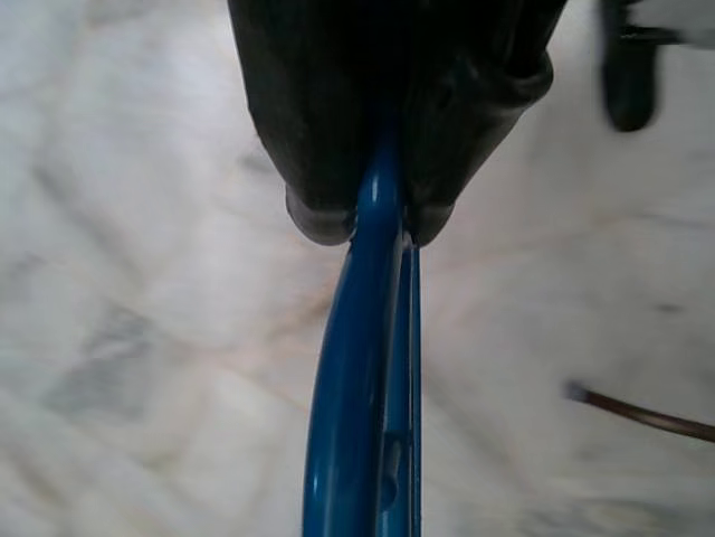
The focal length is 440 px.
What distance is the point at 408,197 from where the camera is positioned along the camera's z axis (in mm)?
73

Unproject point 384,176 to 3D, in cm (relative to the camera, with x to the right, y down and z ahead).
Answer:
(0.4, -1.5, 6.8)

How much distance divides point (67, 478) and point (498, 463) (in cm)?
72.6

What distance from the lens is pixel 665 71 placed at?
1.661 ft

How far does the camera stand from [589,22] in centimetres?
49.8

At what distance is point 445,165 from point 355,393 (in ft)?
0.120

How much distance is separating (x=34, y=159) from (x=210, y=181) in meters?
0.312

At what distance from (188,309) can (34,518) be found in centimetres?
49.0

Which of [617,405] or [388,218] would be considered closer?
[388,218]

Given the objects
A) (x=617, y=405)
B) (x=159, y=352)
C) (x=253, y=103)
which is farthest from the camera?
(x=159, y=352)

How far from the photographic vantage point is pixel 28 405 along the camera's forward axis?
0.749 metres

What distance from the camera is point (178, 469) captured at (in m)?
0.740

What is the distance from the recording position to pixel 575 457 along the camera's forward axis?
26.99 inches

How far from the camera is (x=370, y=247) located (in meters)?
0.065

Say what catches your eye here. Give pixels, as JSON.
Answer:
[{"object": "blue hanger", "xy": [363, 392]}]

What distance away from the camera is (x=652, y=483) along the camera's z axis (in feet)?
2.262

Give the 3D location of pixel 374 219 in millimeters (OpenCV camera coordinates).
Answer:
(3, -8, 66)

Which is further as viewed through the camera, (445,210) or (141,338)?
(141,338)
